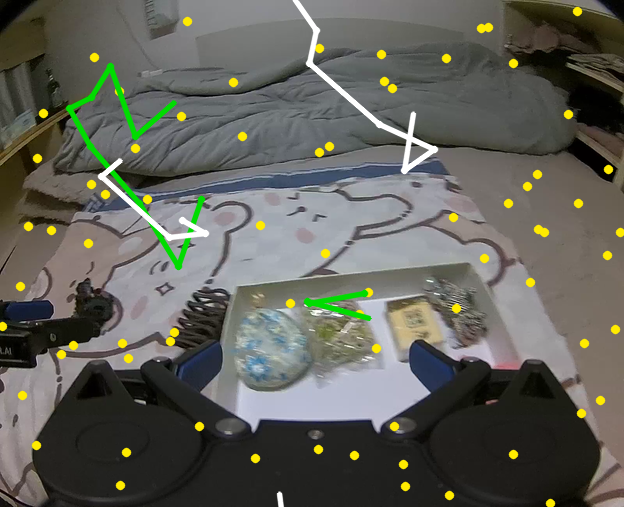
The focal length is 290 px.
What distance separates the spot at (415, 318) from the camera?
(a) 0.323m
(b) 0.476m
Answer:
(a) 0.323m
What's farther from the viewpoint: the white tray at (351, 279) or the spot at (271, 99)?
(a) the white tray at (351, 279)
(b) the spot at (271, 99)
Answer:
(b) the spot at (271, 99)
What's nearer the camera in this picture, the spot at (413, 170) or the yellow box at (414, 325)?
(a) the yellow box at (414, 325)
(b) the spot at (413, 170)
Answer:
(a) the yellow box at (414, 325)
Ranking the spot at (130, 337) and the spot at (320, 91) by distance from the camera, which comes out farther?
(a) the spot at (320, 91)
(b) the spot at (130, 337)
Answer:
(a) the spot at (320, 91)
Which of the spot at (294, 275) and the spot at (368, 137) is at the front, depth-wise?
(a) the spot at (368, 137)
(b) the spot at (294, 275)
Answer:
(b) the spot at (294, 275)
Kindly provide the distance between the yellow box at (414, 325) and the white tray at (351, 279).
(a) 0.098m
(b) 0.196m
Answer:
(a) 0.098m
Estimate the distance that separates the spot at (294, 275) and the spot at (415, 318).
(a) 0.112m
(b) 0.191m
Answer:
(b) 0.191m
